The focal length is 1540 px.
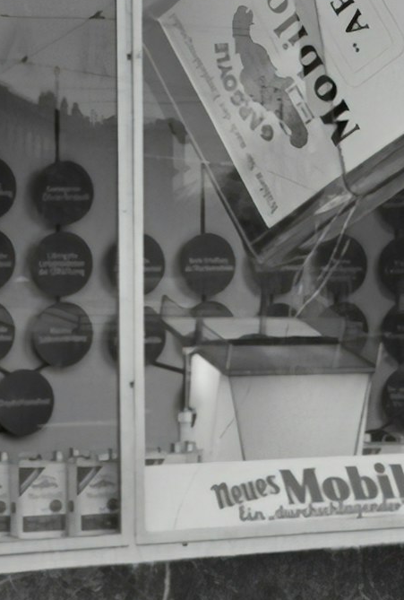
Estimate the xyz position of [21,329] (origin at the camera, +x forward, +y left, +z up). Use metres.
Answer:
(5.10, 0.59, -0.10)

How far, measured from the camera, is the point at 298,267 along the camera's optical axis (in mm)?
5414

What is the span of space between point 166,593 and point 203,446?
0.50 meters

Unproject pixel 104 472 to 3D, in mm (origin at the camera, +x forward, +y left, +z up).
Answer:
(5081, 318, -560)

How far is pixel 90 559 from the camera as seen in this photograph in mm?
4986

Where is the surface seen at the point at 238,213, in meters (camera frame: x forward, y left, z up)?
(5.31, -0.13, 0.30)

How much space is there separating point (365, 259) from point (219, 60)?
880 millimetres

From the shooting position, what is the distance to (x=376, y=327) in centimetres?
554

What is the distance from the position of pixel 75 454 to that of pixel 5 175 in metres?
0.94

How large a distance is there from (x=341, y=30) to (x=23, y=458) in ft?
5.90

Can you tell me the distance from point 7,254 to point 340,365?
4.10ft

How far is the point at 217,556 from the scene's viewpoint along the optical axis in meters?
5.11

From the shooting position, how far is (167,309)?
5203 mm

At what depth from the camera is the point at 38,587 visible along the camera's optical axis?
4902mm

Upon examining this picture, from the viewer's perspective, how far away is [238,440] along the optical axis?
525cm

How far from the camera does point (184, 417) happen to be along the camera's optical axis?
520 centimetres

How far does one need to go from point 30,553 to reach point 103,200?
116 centimetres

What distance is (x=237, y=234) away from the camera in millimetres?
5322
